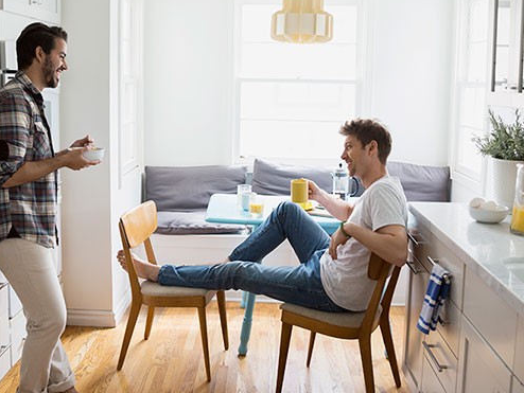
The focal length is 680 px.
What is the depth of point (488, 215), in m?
2.615
